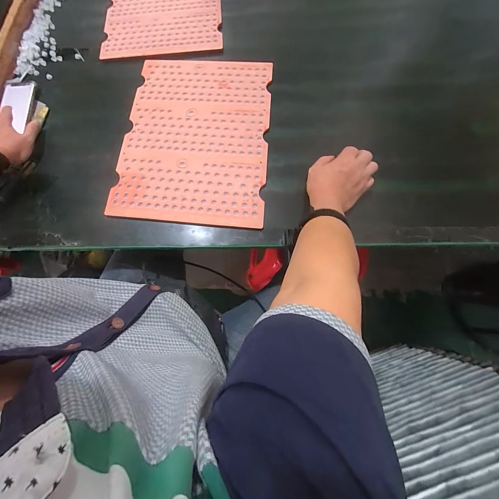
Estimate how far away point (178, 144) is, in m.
0.515
